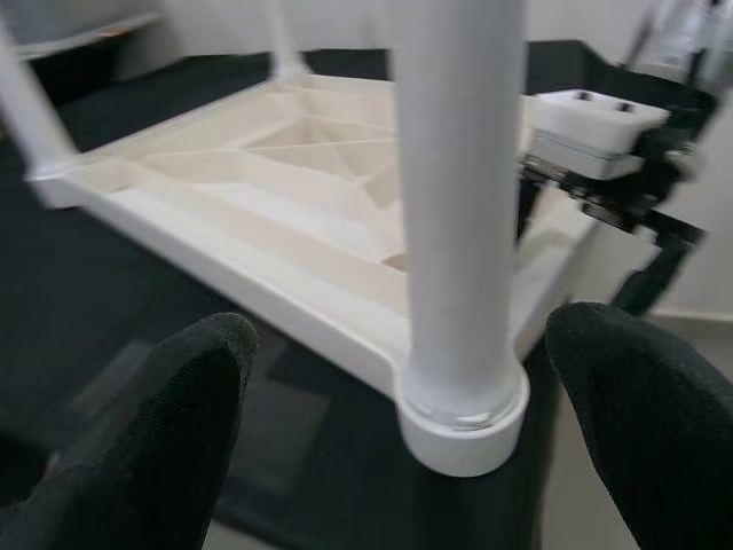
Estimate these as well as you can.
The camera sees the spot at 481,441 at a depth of 21.9 centimetres.
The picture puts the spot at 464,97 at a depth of 13.6 centimetres.
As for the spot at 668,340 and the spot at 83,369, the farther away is the spot at 83,369.
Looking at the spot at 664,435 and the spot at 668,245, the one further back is the spot at 668,245.
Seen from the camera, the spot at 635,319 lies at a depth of 8.3 centimetres.
